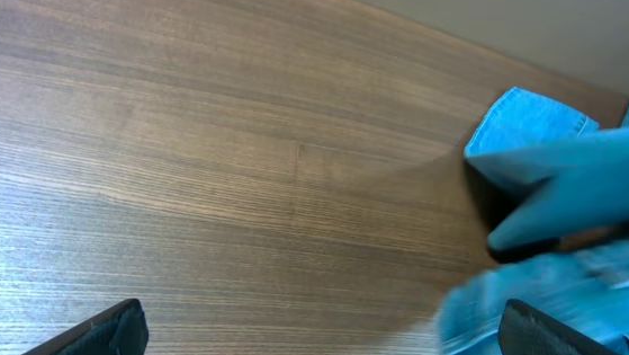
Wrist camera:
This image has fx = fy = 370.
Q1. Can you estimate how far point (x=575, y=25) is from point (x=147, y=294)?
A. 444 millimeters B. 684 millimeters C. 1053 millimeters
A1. B. 684 millimeters

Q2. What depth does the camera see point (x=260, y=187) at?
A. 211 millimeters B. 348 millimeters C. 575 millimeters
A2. B. 348 millimeters

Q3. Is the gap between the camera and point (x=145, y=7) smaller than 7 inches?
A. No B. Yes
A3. A. No

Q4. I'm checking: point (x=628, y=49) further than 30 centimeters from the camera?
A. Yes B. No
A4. A. Yes

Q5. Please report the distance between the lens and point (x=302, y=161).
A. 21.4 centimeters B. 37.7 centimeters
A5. B. 37.7 centimeters

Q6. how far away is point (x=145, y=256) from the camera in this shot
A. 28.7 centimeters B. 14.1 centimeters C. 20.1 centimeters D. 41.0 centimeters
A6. A. 28.7 centimeters

